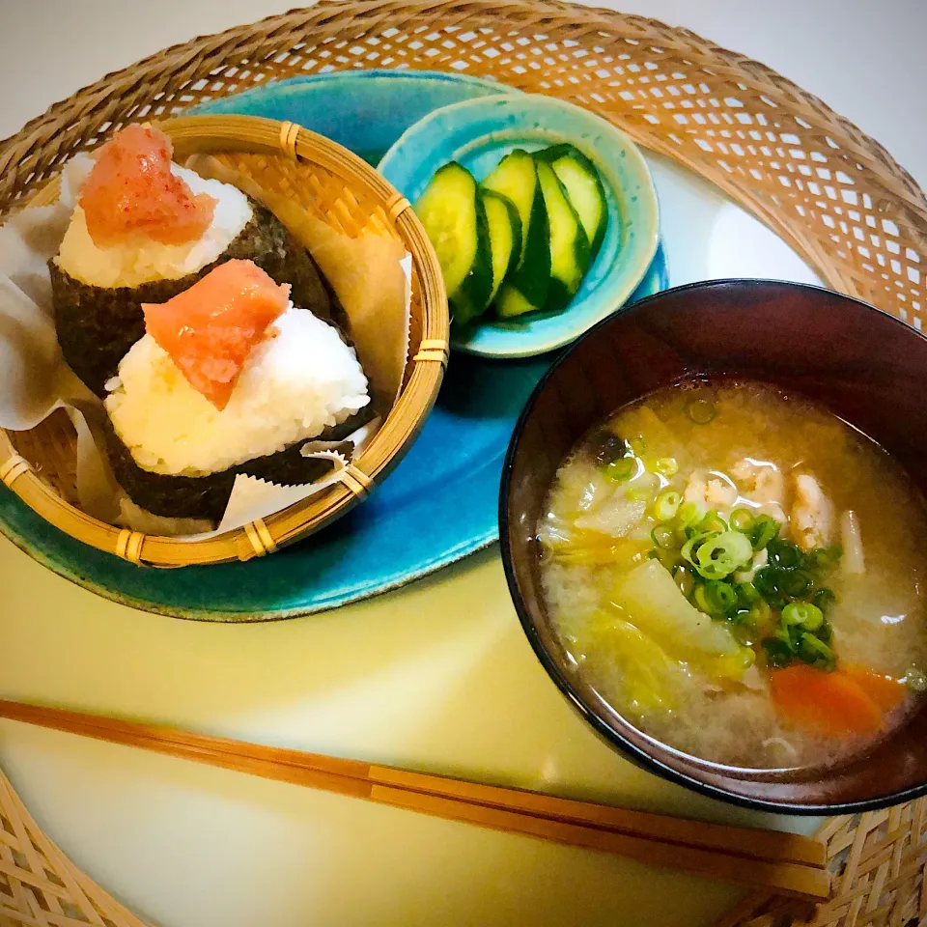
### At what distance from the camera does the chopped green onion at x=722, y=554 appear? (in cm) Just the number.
27.8

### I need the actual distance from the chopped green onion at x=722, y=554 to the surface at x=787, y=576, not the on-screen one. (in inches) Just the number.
0.8

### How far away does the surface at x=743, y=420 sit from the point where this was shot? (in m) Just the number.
0.305

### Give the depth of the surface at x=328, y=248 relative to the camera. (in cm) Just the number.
35.0

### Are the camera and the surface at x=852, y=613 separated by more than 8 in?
Yes.

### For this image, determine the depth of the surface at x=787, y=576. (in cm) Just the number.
28.3

